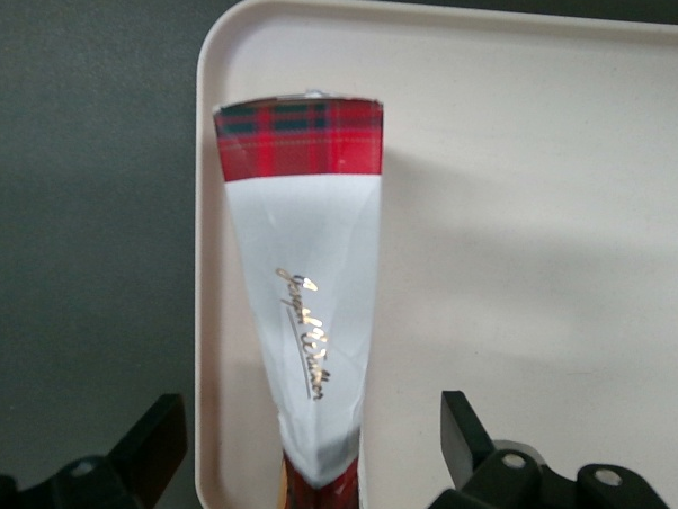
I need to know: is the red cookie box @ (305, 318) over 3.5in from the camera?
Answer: yes
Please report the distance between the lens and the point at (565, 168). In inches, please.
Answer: 8.0in
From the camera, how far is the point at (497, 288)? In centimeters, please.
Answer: 21.3cm
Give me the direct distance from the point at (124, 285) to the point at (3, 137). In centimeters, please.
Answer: 8.7cm
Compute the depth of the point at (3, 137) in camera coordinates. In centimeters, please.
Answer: 20.5cm
